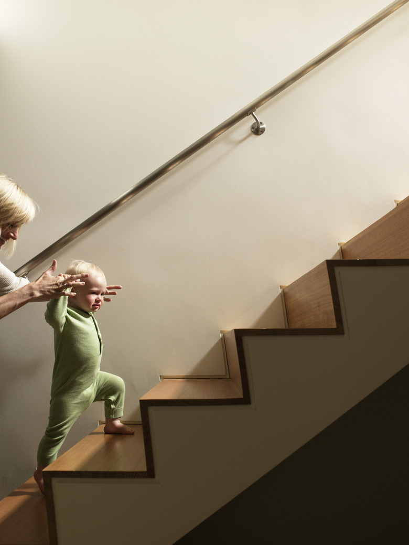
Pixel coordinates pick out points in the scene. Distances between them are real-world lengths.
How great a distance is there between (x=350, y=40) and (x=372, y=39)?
16cm

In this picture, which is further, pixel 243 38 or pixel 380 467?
pixel 243 38

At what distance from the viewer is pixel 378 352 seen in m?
0.81

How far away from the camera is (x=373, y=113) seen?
4.90 ft

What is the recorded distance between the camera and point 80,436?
4.17 ft

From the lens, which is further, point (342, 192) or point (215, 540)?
point (342, 192)

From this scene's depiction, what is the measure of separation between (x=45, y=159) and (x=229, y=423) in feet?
3.78

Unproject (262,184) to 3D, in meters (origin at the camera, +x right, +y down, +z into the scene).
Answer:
(0.21, -0.32, 1.43)

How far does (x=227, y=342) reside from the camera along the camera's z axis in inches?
48.1

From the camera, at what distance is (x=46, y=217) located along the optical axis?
4.58 feet

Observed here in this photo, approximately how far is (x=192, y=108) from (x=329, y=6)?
27.1 inches

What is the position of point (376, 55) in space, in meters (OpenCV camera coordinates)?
(0.67, -0.85, 1.53)

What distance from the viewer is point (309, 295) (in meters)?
1.04

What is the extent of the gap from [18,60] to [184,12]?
0.67 m

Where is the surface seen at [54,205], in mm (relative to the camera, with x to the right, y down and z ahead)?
(-537, -241, 1403)

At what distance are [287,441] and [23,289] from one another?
26.6 inches

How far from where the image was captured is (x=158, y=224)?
140 centimetres

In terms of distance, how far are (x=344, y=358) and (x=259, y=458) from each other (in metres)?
0.27

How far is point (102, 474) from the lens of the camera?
30.7 inches

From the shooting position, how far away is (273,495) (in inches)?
48.1
